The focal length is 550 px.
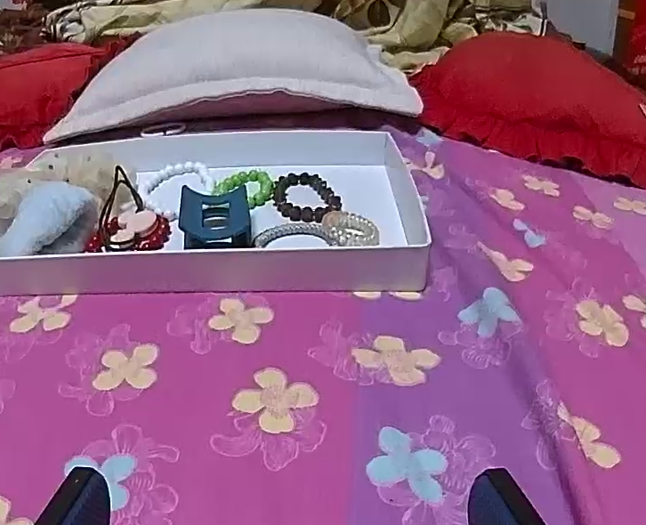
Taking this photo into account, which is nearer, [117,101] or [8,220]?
[8,220]

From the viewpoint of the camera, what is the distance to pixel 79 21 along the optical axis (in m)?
0.934

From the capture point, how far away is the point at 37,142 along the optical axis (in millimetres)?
592

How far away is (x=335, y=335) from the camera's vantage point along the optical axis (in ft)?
1.005

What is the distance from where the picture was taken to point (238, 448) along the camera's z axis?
23.9 cm

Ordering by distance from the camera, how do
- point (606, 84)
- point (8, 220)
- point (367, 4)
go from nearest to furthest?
point (8, 220)
point (606, 84)
point (367, 4)

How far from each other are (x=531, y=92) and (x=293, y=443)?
48.6 centimetres

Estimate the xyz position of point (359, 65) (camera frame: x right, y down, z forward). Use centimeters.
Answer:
(4.3, -21.8, 57.8)

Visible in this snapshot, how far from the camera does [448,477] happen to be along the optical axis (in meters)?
0.227

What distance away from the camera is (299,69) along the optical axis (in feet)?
1.871

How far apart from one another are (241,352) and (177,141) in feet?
0.898

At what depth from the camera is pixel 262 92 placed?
566mm

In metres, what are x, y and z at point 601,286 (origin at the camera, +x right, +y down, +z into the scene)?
(0.196, 0.012, 0.350)

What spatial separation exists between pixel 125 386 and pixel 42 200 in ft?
0.551

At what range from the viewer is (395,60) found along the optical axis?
1.035m

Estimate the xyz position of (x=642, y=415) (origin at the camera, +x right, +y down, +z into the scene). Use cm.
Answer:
(17.3, 7.6, 25.0)

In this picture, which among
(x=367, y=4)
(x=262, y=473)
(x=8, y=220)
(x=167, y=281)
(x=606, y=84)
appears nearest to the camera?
(x=262, y=473)

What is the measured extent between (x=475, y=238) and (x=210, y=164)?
0.257 metres

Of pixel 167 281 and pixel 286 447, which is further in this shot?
pixel 167 281

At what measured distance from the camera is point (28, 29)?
3.094ft

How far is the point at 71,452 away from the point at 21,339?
0.103m

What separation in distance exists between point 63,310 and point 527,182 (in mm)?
407

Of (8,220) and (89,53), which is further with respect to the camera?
(89,53)
